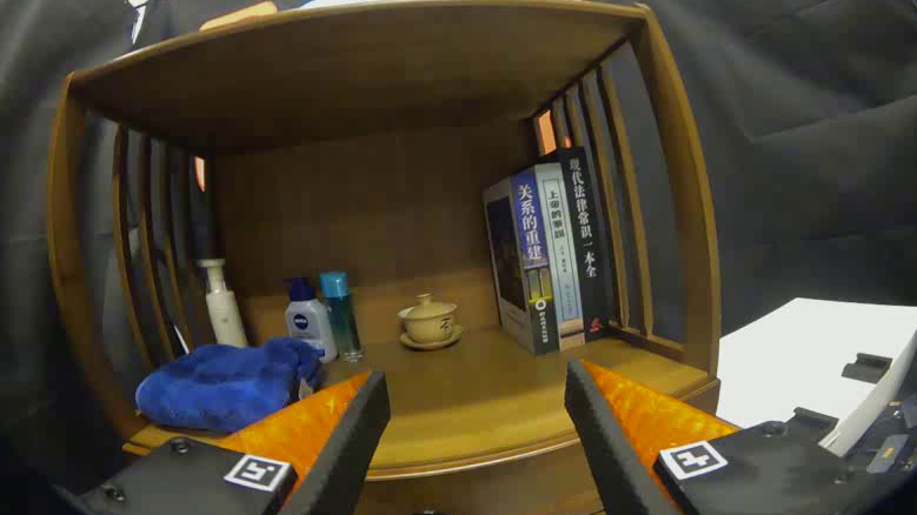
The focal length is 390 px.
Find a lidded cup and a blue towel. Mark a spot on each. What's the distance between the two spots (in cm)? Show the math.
Lidded cup: pixel (429, 320), depth ≈ 49.5 cm
Blue towel: pixel (226, 385), depth ≈ 25.5 cm
Offset across the image ≈ 15.7 cm
Depth offset = 49.5 − 25.5 = 24.0 cm
Distance = √(offset across the image² + depth offset²) = √(15.7² + 24.0²) = 28.7 cm
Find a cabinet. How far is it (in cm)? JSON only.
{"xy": [414, 437], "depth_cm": 26.7}
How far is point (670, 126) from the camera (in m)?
0.295
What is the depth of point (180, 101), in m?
0.297
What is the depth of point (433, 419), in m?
0.300
